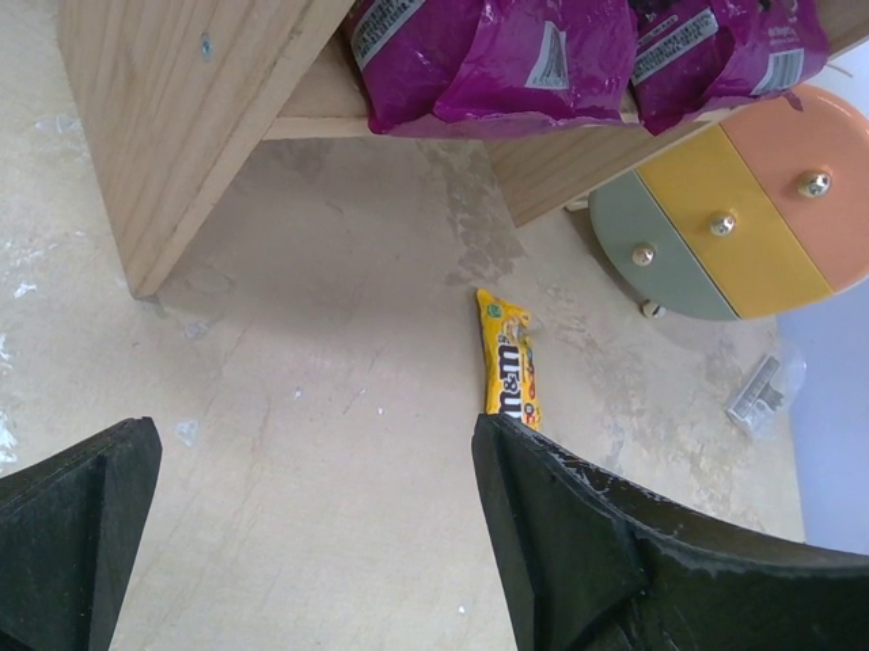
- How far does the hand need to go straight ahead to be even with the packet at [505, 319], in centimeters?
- Around 28.0 centimeters to go.
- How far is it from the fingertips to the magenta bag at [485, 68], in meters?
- About 0.136 meters.
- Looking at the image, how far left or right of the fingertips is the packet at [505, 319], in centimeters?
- 15.0 centimeters to the right, more or less.
